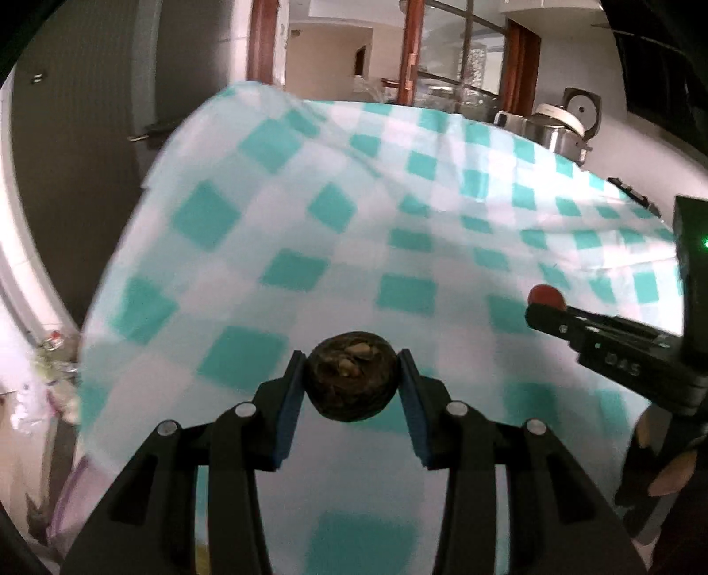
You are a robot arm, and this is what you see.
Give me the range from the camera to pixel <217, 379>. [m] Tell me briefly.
Relative to the camera, pixel <217, 379> sits at a depth of 0.171 m.
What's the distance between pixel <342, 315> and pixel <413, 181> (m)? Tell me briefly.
The straight-line distance between pixel <342, 315> and pixel <413, 181> is 0.339 m.
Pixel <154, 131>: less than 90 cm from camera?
yes
